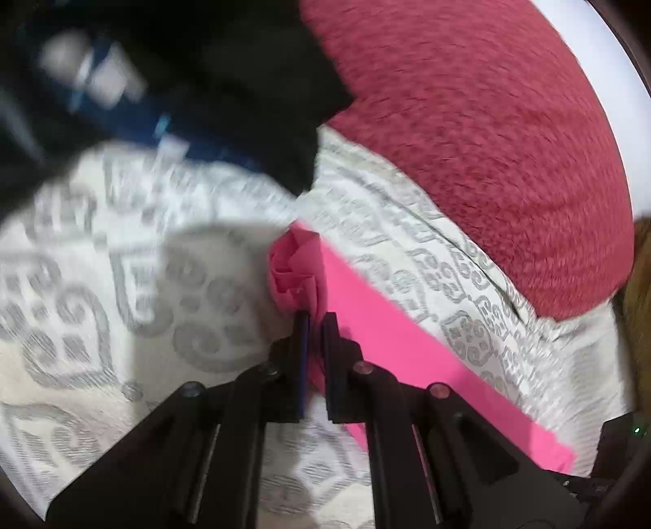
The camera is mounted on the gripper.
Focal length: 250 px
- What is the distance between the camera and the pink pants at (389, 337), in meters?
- Its depth is about 0.172 meters.
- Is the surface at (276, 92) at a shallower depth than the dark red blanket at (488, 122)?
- yes
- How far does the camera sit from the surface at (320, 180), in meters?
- Looks like 0.269 meters.
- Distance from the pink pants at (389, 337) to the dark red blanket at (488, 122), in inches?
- That's roughly 12.4 inches.
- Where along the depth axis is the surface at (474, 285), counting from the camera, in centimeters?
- About 30.9 centimeters.
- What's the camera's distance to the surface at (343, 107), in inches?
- The camera is 11.2 inches from the surface at (343, 107).
